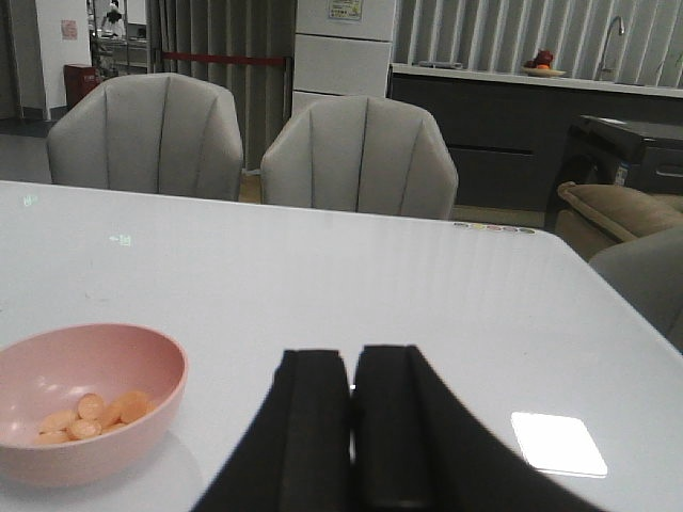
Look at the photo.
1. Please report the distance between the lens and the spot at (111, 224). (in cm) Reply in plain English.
From the viewpoint of this photo, the spot at (111, 224) is 75.8 cm away.
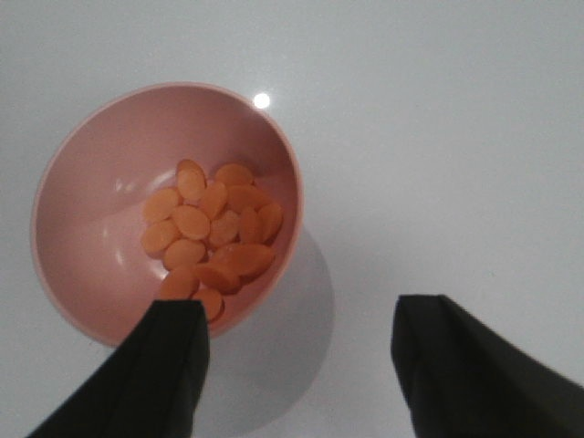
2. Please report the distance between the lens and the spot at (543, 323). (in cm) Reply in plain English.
From the viewpoint of this photo, the spot at (543, 323) is 24.3 cm away.
